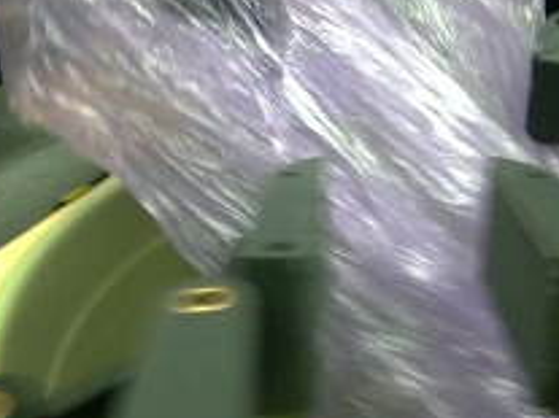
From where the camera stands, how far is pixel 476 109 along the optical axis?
11.4 centimetres

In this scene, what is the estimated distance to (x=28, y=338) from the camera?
176 millimetres

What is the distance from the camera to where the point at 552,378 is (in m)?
0.071

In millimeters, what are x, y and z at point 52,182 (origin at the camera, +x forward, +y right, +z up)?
(1903, -683, 84)

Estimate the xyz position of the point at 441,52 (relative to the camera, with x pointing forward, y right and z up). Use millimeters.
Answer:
(118, 34, 33)

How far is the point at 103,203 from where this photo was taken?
0.705ft

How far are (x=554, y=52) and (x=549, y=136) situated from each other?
0.057ft

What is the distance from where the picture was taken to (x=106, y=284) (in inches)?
8.66

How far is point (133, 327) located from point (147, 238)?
0.034 metres

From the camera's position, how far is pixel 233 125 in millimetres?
117

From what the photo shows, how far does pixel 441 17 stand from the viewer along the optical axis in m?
0.122

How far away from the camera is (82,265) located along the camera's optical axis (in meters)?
0.207

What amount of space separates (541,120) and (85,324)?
162 mm

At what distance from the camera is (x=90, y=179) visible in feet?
6.276

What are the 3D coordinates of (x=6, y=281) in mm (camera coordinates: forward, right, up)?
(181, -78, -21)
